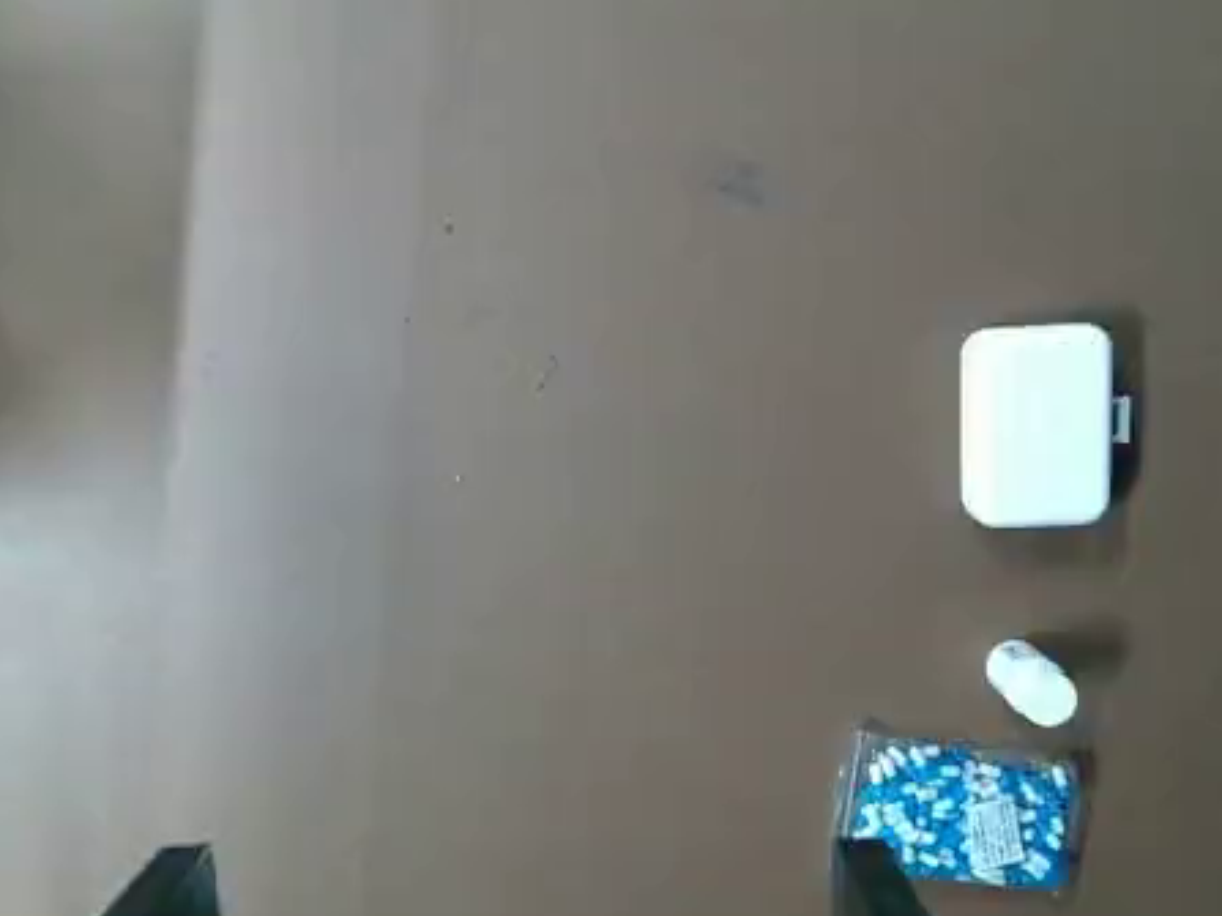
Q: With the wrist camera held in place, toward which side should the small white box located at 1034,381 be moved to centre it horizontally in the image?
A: left
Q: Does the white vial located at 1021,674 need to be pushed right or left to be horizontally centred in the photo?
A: left
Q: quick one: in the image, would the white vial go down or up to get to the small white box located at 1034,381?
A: up
